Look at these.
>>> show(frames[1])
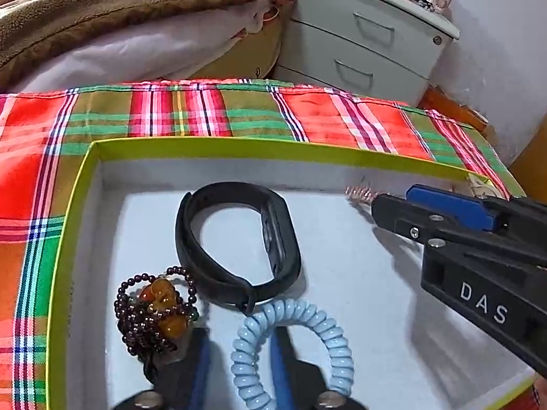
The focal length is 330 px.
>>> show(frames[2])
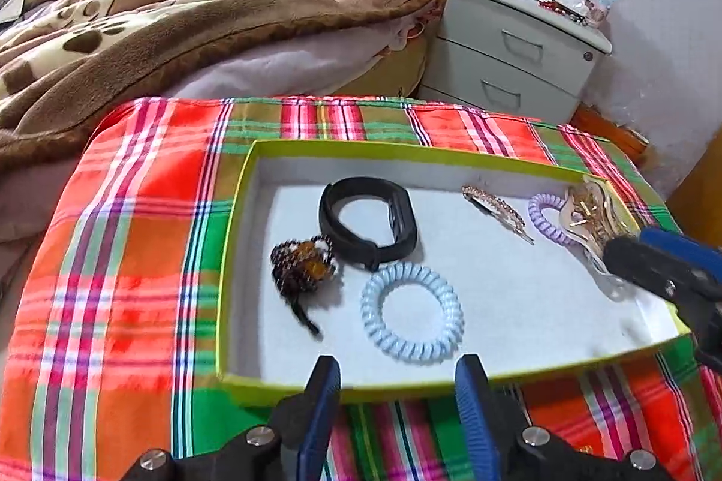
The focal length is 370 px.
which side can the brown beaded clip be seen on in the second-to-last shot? left
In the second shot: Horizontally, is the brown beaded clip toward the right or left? right
